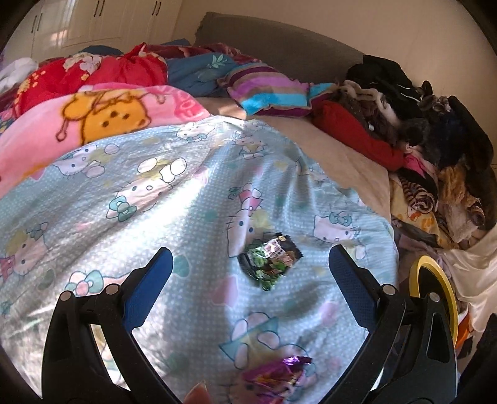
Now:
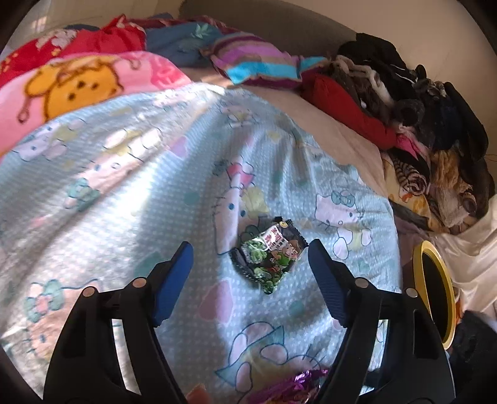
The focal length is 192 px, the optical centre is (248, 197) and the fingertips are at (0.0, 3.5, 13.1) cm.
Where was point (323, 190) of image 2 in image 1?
[322, 212]
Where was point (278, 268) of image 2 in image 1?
[275, 271]
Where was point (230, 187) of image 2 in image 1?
[241, 209]
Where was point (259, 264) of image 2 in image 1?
[260, 268]
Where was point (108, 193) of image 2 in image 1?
[144, 209]
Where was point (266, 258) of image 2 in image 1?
[267, 263]
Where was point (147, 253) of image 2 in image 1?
[175, 255]
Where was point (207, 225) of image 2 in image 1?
[222, 237]
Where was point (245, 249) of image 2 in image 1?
[250, 255]
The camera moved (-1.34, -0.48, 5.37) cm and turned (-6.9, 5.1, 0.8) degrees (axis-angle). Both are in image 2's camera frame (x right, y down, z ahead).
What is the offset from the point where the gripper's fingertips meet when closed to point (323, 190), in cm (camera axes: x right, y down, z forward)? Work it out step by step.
Same point in image 1: (322, 212)
Lens distortion: small
Without the rotation = (322, 212) rotated by (6.9, -5.1, -0.8) degrees = (303, 188)
Disparity in x = 303 - 323 = -20 px
Pixels from centre = 303 - 248 = 55 px
Depth = (focal length × move right - pixels from centre × move ahead) / disparity = (192 × (-1.34) - 55 × 5.37) / (-20) = (-257.28 - 295.35) / (-20) = -552.63 / (-20) = 27.6 cm
Right of the camera ≈ 11.5 cm
Down from the camera ≈ -1.1 cm
From the fingertips = (right, down, depth) - fingertips = (11.5, -1.1, 27.6) - (0.0, 3.5, 13.1) = (11.5, -4.6, 14.5) cm
Would closing now pinch that exact spot? no
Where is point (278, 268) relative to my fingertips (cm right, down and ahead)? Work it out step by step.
Same point in image 1: (275, 271)
Lens distortion: small
Without the rotation = (275, 271) rotated by (6.9, -5.1, -0.8) degrees = (258, 245)
Disparity in y = 245 - 268 = -23 px
Pixels from centre = 245 - 197 = 48 px
Depth = (focal length × move down - pixels from centre × move ahead) / disparity = (192 × (-0.48) - 48 × 5.37) / (-23) = (-92.16 - 257.76) / (-23) = -349.92 / (-23) = 15.2 cm
Right of the camera ≈ 2.5 cm
Down from the camera ≈ 5.9 cm
From the fingertips = (right, down, depth) - fingertips = (2.5, 5.9, 15.2) - (0.0, 3.5, 13.1) = (2.5, 2.4, 2.1) cm
Would closing now pinch that exact spot? no
